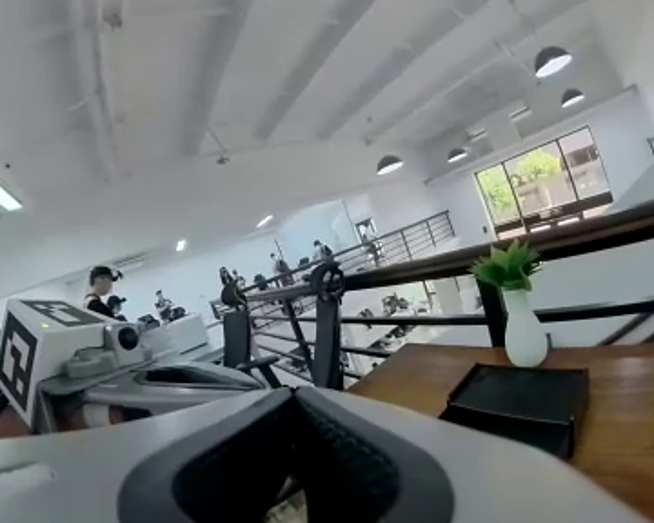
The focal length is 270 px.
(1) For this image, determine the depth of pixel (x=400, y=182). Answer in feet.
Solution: 22.2 feet
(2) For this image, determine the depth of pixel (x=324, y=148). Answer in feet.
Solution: 19.7 feet
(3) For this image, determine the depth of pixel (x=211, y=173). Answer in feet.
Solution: 16.5 feet
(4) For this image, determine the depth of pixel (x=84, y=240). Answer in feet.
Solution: 13.0 feet
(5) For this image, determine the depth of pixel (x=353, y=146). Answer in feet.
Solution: 20.4 feet
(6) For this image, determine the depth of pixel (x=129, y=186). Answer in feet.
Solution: 14.2 feet
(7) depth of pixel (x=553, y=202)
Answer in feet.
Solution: 18.4 feet
